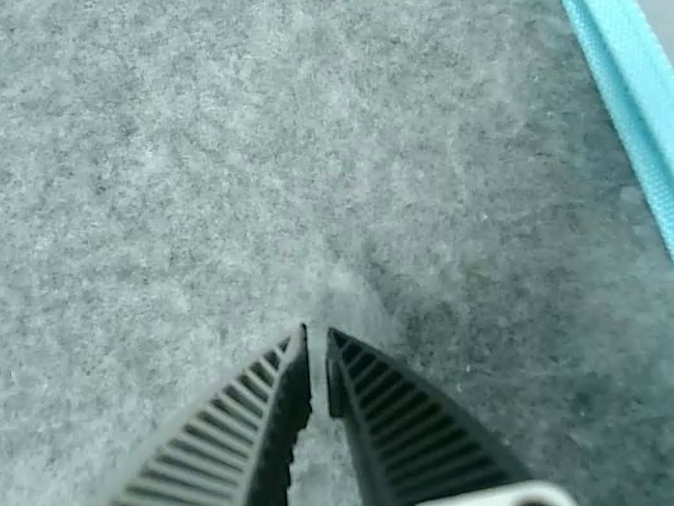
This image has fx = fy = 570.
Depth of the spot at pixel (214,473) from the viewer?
Around 9.0 centimetres.
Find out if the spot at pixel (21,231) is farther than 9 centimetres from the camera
Yes.
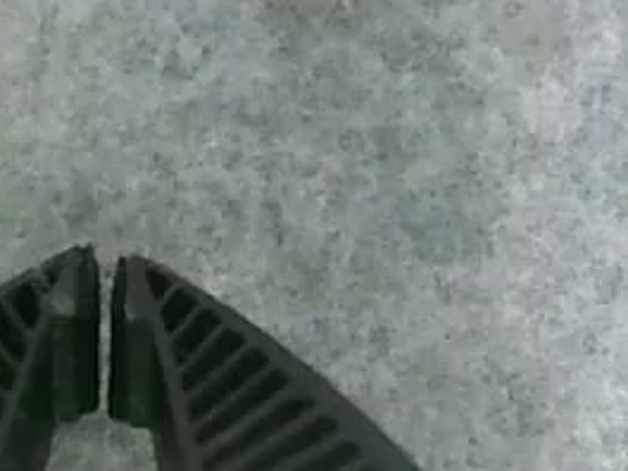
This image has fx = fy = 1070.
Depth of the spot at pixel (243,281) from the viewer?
Around 14.1 centimetres.
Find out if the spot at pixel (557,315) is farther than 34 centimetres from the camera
No.
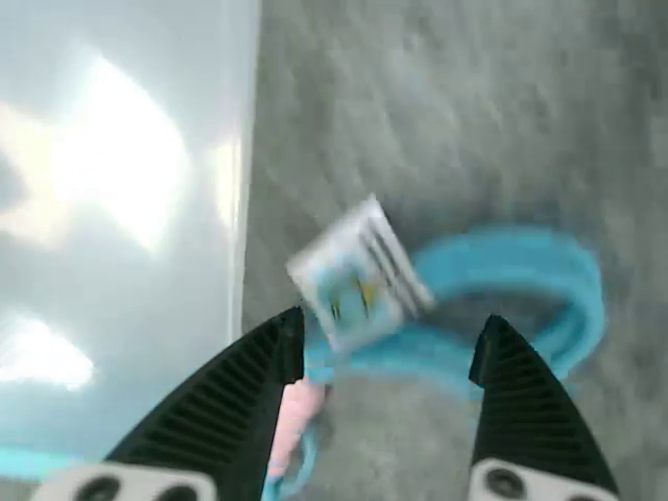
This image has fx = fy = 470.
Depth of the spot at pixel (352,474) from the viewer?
Around 15.6 centimetres.
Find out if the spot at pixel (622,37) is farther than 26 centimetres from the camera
No.
